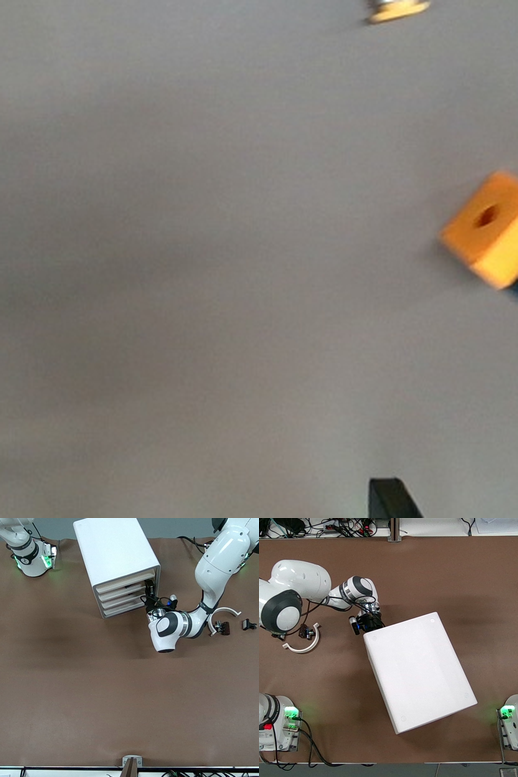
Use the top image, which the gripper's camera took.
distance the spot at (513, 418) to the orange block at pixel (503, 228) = 0.242 metres.
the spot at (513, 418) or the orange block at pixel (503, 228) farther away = The spot at (513, 418).
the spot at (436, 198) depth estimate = 0.546 metres.
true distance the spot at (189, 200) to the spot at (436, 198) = 0.208 metres.
